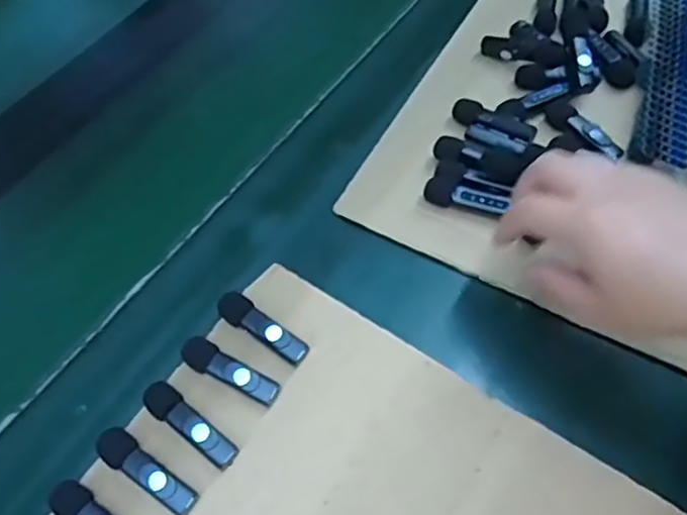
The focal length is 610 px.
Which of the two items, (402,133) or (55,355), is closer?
(55,355)

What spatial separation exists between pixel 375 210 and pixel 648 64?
246 millimetres

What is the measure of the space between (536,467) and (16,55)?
578 mm

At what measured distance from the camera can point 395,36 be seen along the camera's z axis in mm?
556

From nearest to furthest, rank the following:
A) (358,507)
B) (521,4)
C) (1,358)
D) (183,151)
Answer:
(358,507)
(1,358)
(183,151)
(521,4)

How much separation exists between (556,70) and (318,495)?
37.0 centimetres

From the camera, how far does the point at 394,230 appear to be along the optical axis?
43.0cm

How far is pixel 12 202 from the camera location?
0.427 metres

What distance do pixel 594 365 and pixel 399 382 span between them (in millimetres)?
124

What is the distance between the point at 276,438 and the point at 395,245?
0.155m

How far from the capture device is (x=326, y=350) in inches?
14.91

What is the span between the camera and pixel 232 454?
0.340m

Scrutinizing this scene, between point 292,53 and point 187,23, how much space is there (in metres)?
0.122

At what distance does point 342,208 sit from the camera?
1.441 feet

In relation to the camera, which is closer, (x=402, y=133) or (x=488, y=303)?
(x=488, y=303)

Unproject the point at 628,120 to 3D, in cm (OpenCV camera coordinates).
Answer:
(21.8, -10.5, 48.3)

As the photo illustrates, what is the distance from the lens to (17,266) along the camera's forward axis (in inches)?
15.88

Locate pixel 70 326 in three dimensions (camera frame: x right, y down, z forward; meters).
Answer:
(-0.184, 0.047, 0.396)

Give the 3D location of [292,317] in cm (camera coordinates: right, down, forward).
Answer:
(-3.3, 3.8, 38.7)

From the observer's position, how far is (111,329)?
1.302 feet

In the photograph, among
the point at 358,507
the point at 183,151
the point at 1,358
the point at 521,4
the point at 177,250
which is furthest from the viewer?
the point at 521,4

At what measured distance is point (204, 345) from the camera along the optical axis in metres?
0.371

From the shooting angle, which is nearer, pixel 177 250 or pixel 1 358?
pixel 1 358
